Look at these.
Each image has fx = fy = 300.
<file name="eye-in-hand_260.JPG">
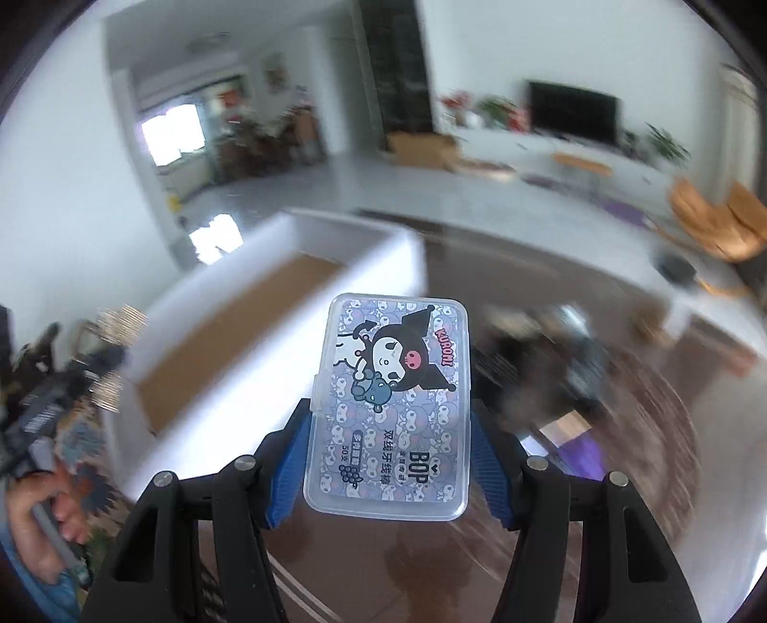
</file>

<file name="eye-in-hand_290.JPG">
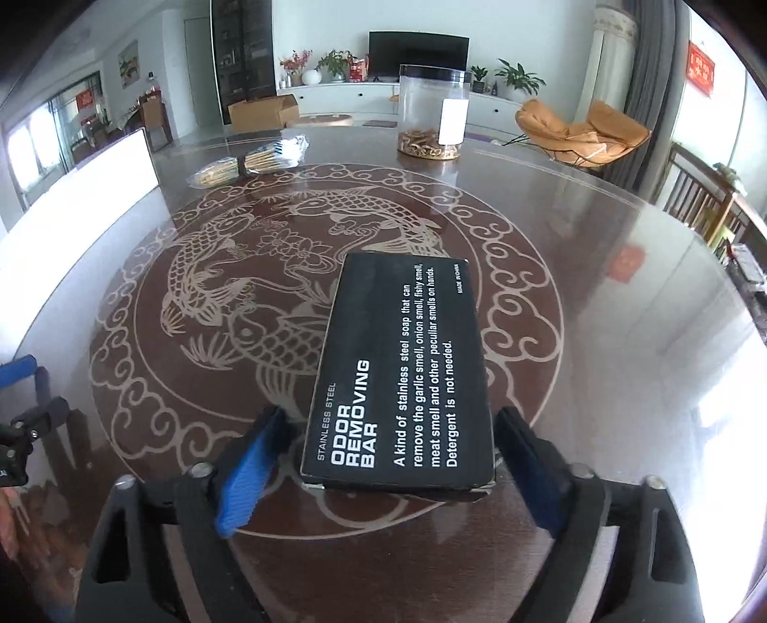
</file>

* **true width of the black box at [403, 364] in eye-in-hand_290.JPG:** 63 mm.
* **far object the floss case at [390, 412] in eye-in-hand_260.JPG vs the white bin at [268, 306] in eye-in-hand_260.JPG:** The white bin.
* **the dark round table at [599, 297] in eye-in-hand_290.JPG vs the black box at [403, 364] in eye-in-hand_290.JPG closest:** The black box.
